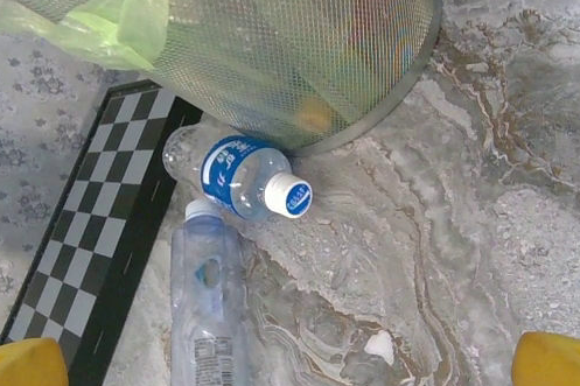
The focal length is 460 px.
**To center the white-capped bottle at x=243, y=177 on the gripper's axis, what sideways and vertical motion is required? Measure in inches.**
left by 1.2 in / down by 2.7 in

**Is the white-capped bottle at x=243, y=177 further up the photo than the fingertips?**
yes

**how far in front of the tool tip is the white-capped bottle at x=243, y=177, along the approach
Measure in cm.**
24.4 cm

